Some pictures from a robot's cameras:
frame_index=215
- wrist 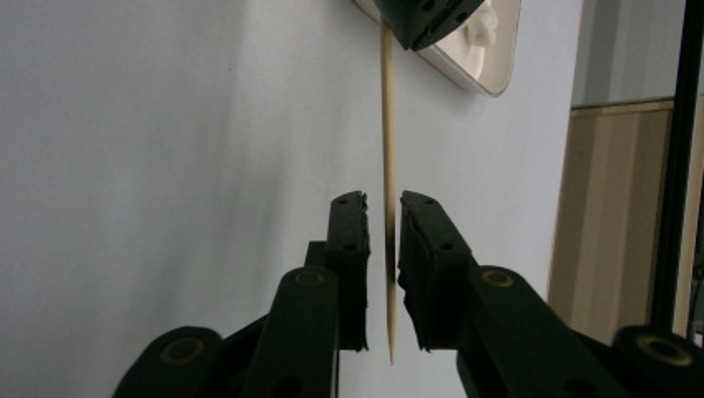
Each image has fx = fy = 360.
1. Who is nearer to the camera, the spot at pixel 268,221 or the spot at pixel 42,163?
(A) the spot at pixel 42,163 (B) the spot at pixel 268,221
A
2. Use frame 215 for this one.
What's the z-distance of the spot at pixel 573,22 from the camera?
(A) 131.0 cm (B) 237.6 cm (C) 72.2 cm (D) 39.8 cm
D
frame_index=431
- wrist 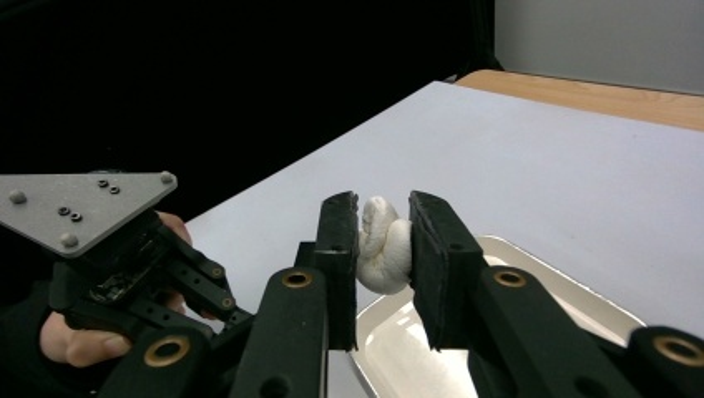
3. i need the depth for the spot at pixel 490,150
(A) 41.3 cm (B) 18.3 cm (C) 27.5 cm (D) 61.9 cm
A
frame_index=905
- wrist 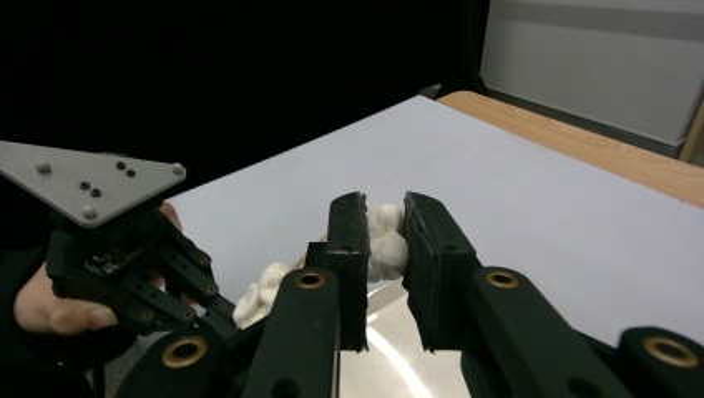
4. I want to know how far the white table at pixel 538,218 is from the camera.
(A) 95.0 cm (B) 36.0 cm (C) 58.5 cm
B
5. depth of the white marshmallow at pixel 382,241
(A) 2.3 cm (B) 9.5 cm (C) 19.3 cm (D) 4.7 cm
B
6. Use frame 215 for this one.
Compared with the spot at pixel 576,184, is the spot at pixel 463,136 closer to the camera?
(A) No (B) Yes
B
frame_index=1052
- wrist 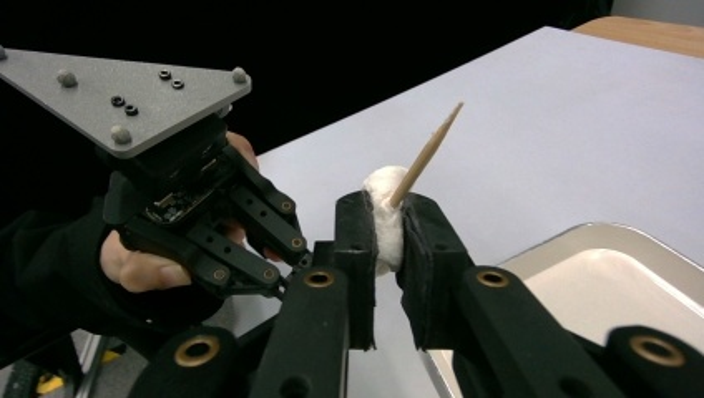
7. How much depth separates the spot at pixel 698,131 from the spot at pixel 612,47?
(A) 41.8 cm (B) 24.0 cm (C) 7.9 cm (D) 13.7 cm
D
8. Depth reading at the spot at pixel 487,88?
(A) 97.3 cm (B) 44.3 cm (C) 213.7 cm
B
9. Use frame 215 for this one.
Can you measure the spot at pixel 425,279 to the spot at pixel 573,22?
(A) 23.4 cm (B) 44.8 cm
B
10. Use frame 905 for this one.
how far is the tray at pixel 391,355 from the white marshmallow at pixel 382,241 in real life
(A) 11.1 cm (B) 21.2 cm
B
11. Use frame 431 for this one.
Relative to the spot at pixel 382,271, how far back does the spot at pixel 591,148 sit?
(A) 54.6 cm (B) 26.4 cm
B
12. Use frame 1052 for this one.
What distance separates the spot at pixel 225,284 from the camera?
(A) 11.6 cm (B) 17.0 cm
B
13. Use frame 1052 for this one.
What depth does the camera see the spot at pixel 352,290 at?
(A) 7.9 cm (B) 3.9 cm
A
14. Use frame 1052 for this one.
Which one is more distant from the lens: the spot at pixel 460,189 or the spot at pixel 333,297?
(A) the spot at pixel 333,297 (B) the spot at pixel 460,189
B
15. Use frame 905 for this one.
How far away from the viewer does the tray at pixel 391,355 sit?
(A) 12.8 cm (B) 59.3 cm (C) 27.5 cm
C
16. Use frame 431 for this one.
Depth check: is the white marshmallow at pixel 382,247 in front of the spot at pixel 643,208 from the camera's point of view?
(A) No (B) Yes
B
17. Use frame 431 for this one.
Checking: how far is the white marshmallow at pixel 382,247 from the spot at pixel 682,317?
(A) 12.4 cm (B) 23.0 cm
B
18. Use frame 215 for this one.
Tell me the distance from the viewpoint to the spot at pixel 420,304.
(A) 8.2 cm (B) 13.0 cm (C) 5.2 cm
A
